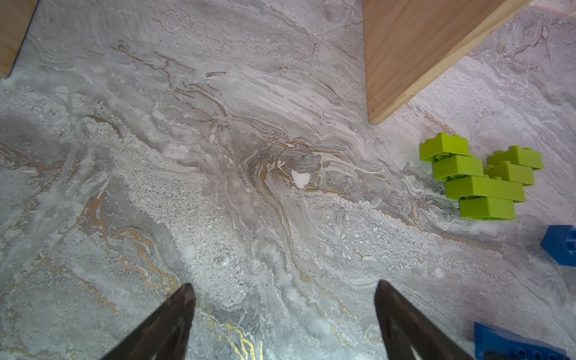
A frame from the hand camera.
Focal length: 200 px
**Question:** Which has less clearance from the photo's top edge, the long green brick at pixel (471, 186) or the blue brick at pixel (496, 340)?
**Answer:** the long green brick

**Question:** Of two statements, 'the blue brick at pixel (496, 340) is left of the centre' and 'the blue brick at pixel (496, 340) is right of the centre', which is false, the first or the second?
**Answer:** the first

